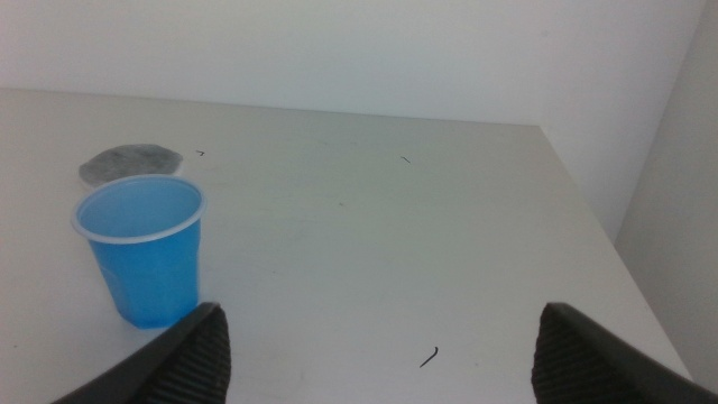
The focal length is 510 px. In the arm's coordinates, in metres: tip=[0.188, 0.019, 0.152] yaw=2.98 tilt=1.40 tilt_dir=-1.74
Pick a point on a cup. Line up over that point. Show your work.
Cup: at (143, 249)
Where the gripper would land: below the picture
Error right in the picture ~ -0.118 m
Error up in the picture ~ 0.135 m
Picture right, in the arm's axes = (cos(yaw), sin(yaw)) = (cos(2.98), sin(2.98)) = (-0.987, 0.161)
Picture up, in the arm's axes = (-sin(yaw), cos(yaw)) = (-0.161, -0.987)
Move = error right * picture right + error up * picture up = -0.118 * (-0.987, 0.161) + 0.135 * (-0.161, -0.987) = (0.095, -0.152) m
New position = tip + move = (0.188, 0.019) + (0.095, -0.152) = (0.283, -0.133) m
Length of the move = sqrt(0.095**2 + (-0.152)**2) = 0.179 m
Already lined up (within 0.02 m)? 0.179 >= 0.02, so no
